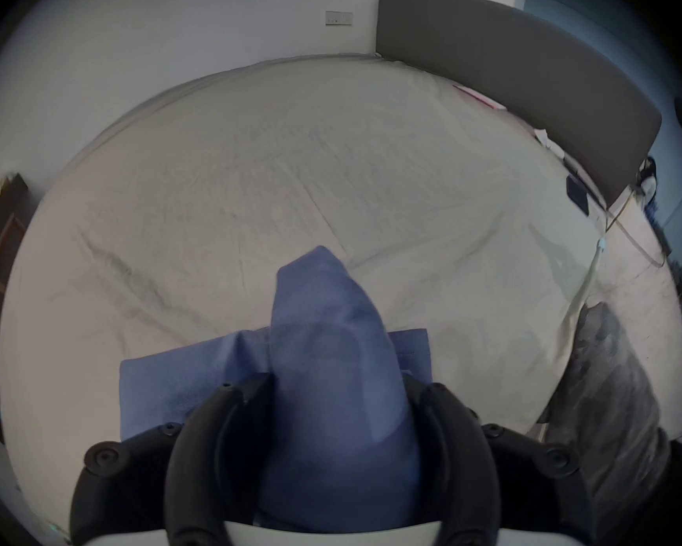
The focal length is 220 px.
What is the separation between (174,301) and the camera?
17.2 centimetres

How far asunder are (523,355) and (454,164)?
234mm

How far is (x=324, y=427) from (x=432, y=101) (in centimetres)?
56.8

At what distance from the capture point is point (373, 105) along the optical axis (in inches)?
13.80

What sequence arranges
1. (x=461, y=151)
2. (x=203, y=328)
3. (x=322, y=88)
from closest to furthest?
(x=203, y=328)
(x=461, y=151)
(x=322, y=88)

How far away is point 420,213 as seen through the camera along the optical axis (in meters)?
0.204

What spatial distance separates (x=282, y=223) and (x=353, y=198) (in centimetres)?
7.4

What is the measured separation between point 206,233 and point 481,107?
62.5cm

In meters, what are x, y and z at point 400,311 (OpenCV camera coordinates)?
(0.044, 0.028, 0.160)

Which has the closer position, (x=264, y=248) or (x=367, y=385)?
(x=367, y=385)

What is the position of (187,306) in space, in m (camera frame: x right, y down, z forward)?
(-0.138, 0.030, 0.168)

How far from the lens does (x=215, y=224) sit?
0.708 feet

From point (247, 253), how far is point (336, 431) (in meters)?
0.165

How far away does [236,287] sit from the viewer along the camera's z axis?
0.176 meters

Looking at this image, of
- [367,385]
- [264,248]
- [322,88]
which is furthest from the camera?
[322,88]

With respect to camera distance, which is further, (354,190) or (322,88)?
(322,88)

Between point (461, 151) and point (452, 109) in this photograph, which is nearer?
point (461, 151)

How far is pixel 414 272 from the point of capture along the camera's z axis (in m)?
0.175

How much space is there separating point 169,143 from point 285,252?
0.530 meters

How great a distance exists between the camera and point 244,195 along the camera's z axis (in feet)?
0.771

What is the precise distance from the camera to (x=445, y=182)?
0.747 feet

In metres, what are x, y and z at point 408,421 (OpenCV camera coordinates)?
(0.030, 0.064, 0.080)

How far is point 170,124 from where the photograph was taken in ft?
1.627
